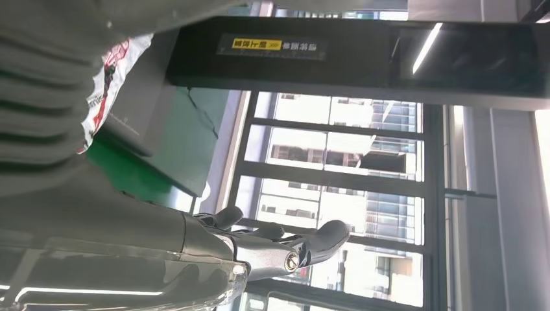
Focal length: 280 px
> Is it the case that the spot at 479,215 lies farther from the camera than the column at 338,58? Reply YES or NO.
YES
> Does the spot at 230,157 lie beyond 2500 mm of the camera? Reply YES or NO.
YES
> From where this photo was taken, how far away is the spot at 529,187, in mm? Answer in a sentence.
In this image, the depth of the spot at 529,187 is roughly 2251 mm.
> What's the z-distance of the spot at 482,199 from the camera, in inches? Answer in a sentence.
In camera coordinates, the spot at 482,199 has a depth of 95 in.
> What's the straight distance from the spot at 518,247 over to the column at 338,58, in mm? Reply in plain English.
Straight-line distance, the spot at 518,247 to the column at 338,58: 2564 mm.
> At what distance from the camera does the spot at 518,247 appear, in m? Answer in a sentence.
Seen from the camera, the spot at 518,247 lies at a depth of 2.13 m.
